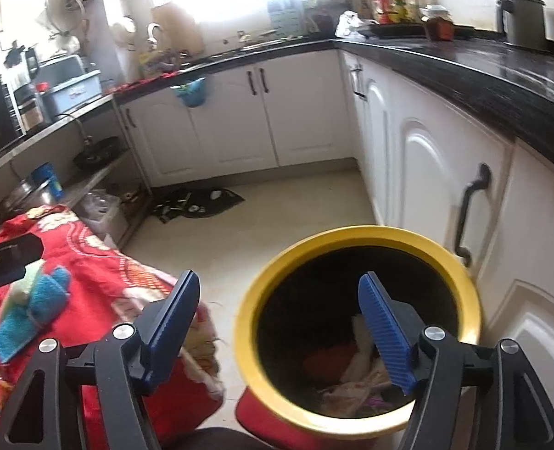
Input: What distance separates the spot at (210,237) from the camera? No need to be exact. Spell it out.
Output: Four feet
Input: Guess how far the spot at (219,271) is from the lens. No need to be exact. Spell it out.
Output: Four feet
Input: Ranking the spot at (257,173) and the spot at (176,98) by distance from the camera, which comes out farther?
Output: The spot at (257,173)
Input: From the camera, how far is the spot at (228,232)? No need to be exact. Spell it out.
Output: Four feet
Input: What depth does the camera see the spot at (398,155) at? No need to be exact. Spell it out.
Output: Two feet
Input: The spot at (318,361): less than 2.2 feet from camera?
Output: Yes
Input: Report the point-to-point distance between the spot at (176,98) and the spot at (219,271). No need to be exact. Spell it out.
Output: Three feet
